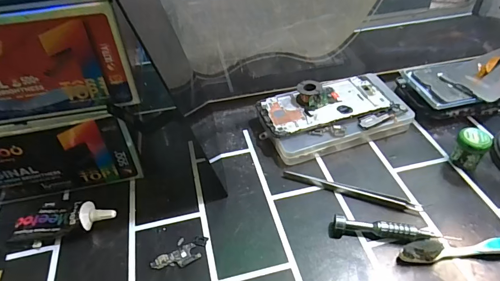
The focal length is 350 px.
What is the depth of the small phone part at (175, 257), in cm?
31.9
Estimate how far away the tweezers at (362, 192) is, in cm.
36.7
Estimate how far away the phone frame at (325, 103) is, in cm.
43.5
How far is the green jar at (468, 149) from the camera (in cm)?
37.8
